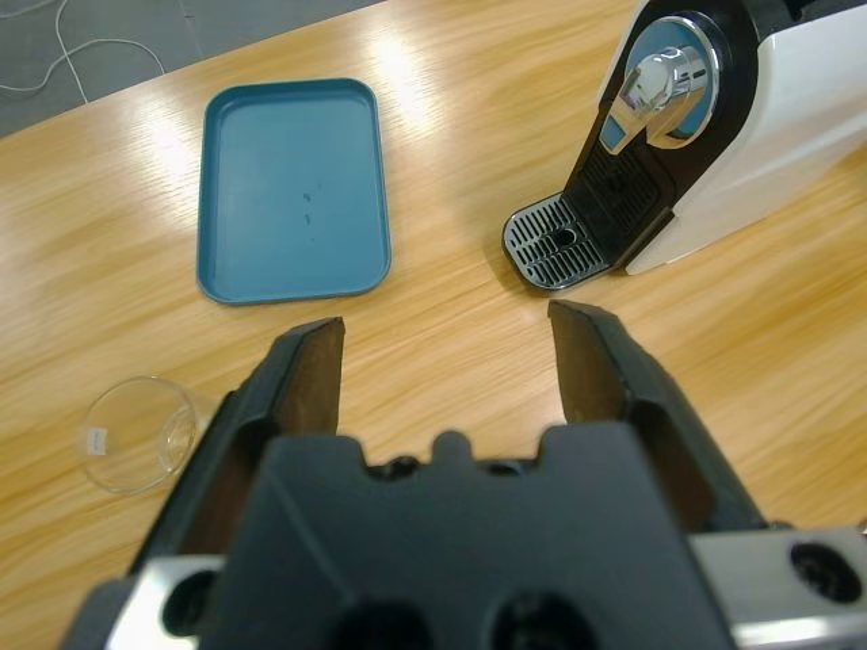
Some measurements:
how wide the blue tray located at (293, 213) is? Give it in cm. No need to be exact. 17 centimeters
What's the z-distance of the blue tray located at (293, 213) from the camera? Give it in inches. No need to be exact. 15 inches
